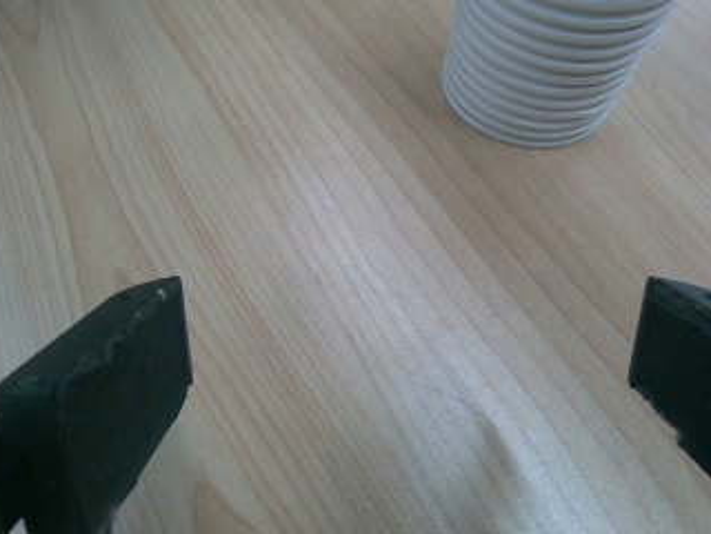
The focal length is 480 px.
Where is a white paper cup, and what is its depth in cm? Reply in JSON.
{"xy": [545, 54], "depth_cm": 15.7}
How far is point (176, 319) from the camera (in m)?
0.087
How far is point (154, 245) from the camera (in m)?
0.166
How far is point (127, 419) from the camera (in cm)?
7.1
